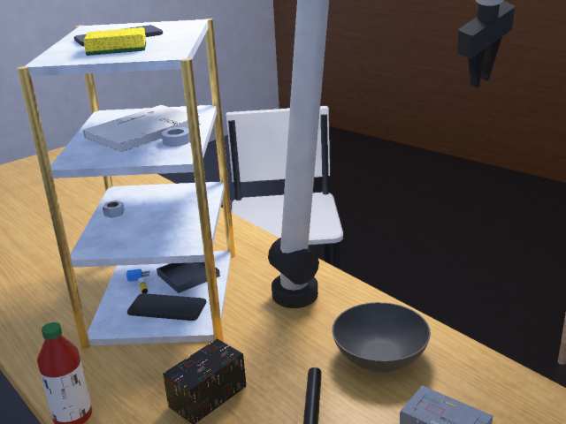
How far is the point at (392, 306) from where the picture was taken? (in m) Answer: That's 1.33 m.
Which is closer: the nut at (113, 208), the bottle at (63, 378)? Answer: Closer: the bottle
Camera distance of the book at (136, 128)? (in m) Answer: Maybe 1.32 m.
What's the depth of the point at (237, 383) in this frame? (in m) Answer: I'd estimate 1.21 m.
